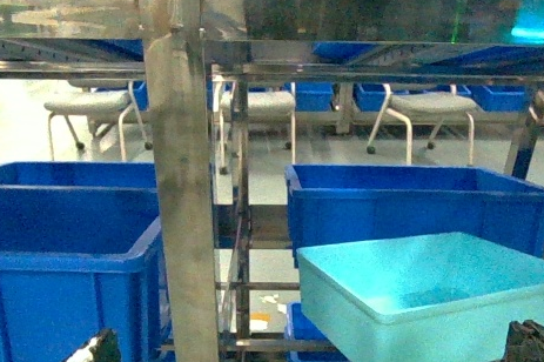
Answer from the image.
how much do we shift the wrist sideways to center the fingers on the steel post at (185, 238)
Probably 73 mm left.
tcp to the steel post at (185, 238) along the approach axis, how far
Close to 226 mm.
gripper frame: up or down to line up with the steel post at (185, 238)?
You'd move down.
